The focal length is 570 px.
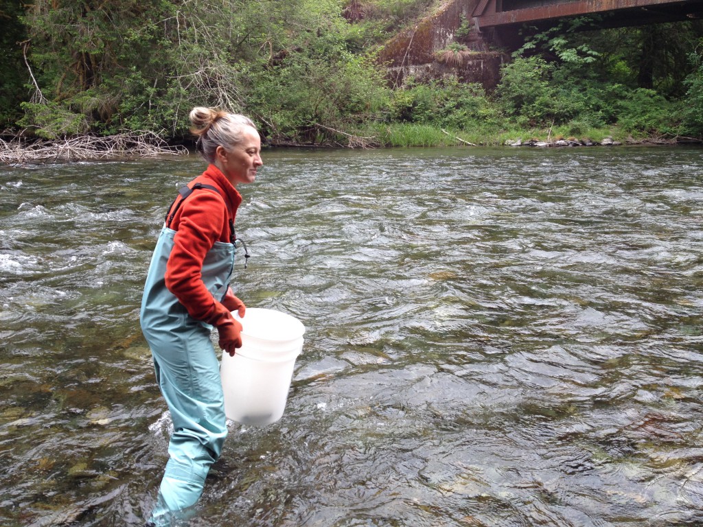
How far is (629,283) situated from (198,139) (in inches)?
167

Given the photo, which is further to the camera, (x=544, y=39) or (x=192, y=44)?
(x=544, y=39)

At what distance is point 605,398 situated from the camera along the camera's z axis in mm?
3203

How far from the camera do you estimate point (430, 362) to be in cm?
368

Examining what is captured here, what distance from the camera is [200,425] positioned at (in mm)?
2232

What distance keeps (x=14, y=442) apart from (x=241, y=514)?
1247 mm

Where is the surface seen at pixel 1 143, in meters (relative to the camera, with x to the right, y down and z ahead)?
(-9.03, -3.11, 14.84)

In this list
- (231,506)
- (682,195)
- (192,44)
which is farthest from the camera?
(192,44)

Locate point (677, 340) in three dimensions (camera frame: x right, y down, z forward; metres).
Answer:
(2.23, 0.52, 3.93)

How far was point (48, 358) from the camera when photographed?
11.8 ft

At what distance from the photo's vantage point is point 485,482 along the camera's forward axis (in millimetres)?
2510

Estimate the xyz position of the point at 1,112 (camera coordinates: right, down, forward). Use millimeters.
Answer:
(-10116, -4378, 16625)

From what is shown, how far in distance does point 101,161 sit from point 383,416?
12.7m

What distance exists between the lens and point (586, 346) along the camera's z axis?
3859 mm

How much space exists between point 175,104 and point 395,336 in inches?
535

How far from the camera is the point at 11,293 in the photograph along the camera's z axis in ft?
15.6

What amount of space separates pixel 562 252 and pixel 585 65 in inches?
876

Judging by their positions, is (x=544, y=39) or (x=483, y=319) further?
(x=544, y=39)

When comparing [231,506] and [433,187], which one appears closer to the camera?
[231,506]

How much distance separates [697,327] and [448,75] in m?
22.8

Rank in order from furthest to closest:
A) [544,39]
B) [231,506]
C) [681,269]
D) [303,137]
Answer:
[544,39]
[303,137]
[681,269]
[231,506]

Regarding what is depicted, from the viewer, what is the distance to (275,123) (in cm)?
1789

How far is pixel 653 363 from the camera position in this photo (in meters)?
3.59
